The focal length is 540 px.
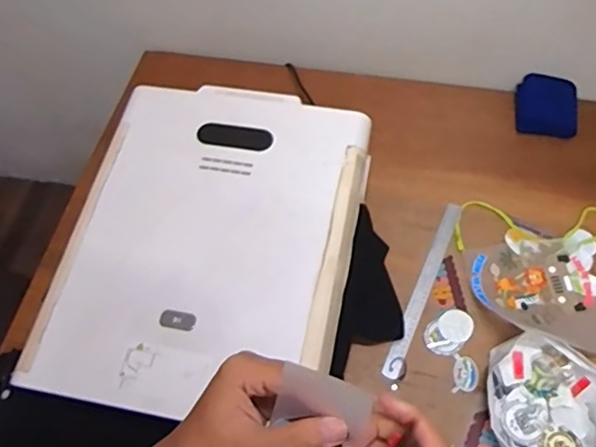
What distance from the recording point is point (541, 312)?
0.867 metres

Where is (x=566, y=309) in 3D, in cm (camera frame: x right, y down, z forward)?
(43.5, 14.0, 87.1)

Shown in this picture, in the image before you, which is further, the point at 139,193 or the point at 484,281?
the point at 484,281

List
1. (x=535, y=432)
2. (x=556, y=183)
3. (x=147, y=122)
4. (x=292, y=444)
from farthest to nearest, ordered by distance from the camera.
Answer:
1. (x=556, y=183)
2. (x=147, y=122)
3. (x=535, y=432)
4. (x=292, y=444)

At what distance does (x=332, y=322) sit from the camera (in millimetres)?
728

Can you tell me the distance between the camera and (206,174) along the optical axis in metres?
0.824

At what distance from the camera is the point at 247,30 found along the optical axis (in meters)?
1.182

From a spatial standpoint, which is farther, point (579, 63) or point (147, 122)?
point (579, 63)

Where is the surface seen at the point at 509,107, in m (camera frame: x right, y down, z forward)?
(0.424, -0.233, 1.079)

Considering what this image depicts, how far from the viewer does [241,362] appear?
35.9 cm

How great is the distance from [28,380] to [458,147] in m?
0.813

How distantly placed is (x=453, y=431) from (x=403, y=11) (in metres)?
0.764

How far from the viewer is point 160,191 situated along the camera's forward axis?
31.84 inches

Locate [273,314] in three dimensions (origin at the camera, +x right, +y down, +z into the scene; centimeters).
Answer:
(-3.2, 12.1, 71.4)

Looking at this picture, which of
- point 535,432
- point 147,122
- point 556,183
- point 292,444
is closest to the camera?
point 292,444

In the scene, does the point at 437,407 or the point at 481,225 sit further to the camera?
the point at 481,225

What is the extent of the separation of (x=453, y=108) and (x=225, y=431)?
35.34 inches

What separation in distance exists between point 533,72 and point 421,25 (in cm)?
23.9

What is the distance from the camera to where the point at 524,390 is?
803mm

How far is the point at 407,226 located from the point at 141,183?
0.456m

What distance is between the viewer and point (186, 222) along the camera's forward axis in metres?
0.785

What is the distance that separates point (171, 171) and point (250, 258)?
0.637 feet

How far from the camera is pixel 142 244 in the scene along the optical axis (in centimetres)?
77.8
